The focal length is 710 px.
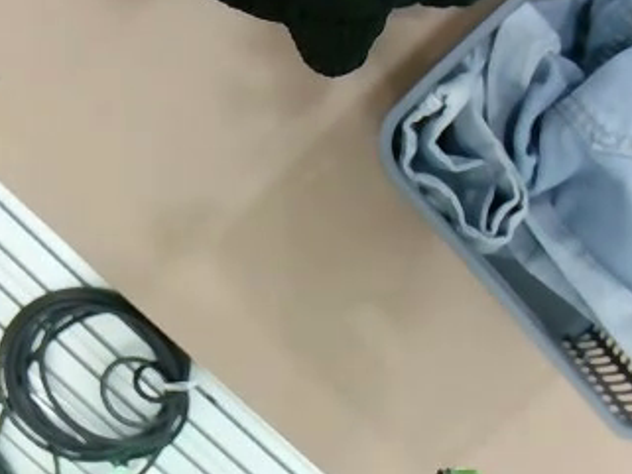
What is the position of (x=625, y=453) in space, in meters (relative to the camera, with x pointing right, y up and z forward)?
(0.237, -0.155, 0.491)

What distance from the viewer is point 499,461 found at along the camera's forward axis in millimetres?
491

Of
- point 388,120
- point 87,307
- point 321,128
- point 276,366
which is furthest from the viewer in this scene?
point 87,307

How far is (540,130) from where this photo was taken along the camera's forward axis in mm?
358

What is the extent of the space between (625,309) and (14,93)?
386 mm

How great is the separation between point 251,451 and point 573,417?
30.1cm

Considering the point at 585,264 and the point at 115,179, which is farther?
the point at 115,179

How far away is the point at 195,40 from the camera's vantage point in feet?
1.414

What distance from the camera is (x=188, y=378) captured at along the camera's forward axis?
0.607 m

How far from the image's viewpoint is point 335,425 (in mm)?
484

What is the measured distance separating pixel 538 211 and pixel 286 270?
6.64 inches

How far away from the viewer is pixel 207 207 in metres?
0.453

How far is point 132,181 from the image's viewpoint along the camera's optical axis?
1.472 ft

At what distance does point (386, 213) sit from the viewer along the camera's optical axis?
0.455m

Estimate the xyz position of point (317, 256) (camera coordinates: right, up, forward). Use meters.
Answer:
(0.001, -0.012, 0.460)

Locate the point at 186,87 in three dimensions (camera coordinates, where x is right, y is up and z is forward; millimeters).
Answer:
(-79, 94, 437)

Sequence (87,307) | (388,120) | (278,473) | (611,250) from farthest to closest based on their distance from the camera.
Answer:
(278,473) → (87,307) → (611,250) → (388,120)

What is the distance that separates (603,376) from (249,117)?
0.266 m

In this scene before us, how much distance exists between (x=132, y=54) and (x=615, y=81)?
0.281m

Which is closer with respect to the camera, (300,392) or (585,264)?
(585,264)

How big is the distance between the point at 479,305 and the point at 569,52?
17.5cm

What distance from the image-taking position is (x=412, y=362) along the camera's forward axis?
47.5 cm

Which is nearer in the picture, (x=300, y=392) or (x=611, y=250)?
(x=611, y=250)
